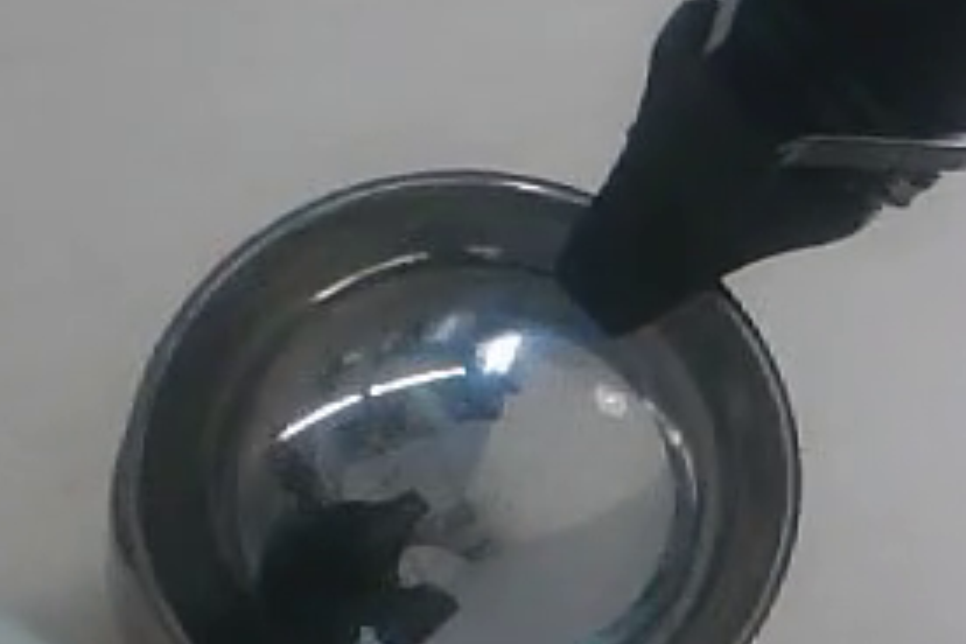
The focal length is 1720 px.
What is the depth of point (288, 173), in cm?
53.1
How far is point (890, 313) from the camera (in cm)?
57.5
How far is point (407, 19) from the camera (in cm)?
60.5
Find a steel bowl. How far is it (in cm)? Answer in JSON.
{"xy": [442, 526], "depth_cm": 37.6}
